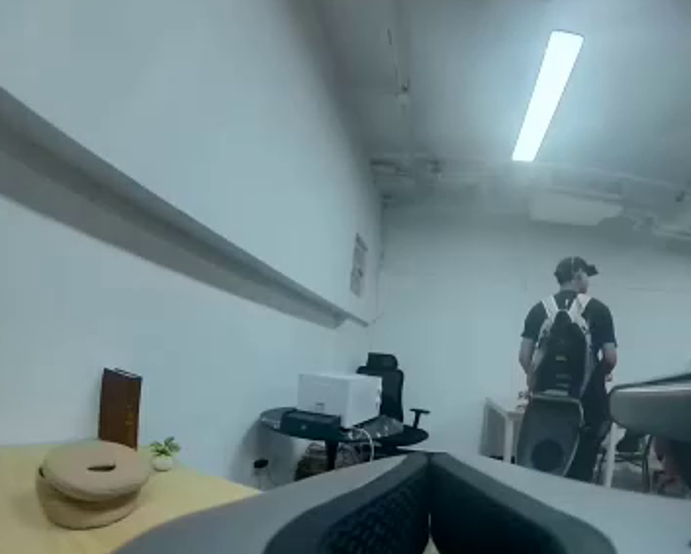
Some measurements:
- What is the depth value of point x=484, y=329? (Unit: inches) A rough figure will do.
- Roughly 116 inches.
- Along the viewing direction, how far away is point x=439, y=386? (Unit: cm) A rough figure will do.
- Roughly 294 centimeters.
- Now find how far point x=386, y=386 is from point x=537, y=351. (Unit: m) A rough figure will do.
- Roughly 1.63 meters.
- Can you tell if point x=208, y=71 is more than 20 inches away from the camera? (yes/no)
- Yes.
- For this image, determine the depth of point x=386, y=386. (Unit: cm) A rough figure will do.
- Roughly 269 centimeters.
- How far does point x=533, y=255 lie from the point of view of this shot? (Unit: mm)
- Roughly 2984 millimeters.
